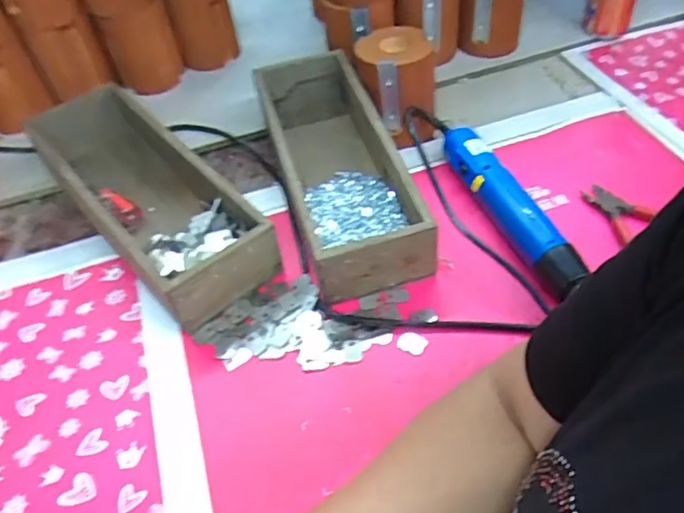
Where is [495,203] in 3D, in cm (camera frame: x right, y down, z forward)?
(14.3, -4.8, 53.9)

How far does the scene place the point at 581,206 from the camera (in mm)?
545

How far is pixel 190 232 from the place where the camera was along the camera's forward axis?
51.2 cm

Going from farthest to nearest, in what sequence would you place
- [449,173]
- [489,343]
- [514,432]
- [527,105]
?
[527,105] → [449,173] → [489,343] → [514,432]

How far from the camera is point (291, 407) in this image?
43.8 cm

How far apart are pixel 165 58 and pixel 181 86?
51 mm

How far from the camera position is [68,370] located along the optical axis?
0.483 meters

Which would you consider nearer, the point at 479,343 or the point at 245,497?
the point at 245,497

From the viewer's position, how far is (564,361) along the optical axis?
0.314 meters

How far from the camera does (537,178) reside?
575 mm

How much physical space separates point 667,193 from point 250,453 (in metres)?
0.428

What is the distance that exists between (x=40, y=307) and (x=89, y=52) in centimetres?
30.9

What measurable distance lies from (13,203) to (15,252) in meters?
0.070

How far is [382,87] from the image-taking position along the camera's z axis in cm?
58.9

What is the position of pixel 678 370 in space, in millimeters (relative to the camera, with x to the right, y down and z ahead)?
(119, 40, 200)

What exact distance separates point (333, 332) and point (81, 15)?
17.71 inches

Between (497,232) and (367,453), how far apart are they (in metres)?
0.233

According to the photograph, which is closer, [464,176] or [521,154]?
[464,176]

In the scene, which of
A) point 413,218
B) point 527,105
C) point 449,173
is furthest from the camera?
point 527,105

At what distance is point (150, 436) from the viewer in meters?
0.434

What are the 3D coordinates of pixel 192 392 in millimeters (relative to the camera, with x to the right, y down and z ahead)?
(-114, 105, 460)

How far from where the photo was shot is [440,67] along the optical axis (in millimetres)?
712

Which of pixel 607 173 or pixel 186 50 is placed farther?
pixel 186 50
